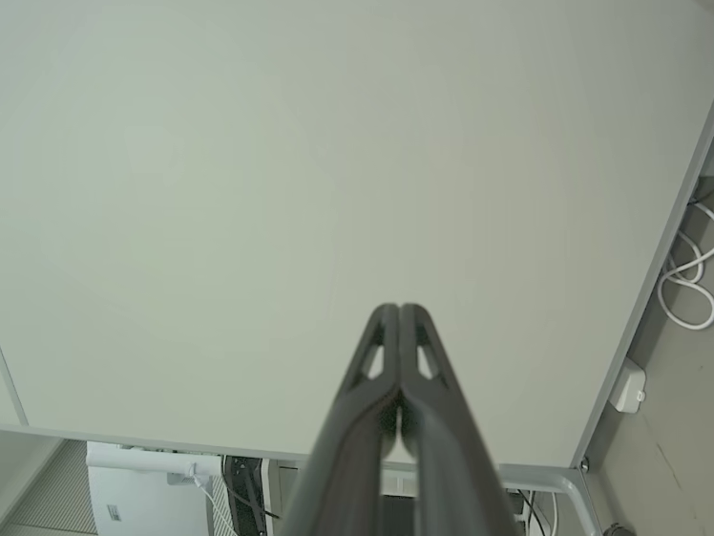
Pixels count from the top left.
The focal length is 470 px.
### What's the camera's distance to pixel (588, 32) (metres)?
0.592 m

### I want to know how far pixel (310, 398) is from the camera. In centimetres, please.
91.3 cm

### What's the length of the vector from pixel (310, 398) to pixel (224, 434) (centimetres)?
21.1 cm

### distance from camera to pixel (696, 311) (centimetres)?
70.5 cm

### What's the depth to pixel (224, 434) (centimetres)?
97.4 cm

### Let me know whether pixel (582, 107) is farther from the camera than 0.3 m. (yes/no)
yes

